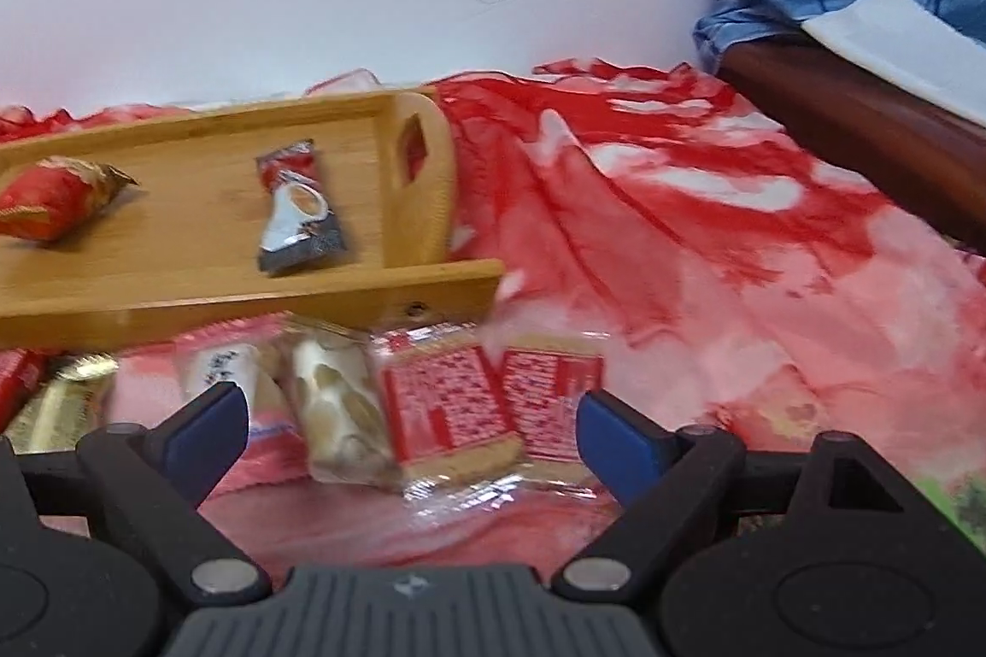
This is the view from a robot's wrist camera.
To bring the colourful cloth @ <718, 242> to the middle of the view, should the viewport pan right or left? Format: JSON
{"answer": "right"}
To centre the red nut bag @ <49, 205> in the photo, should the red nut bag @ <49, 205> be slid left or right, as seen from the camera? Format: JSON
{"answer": "right"}
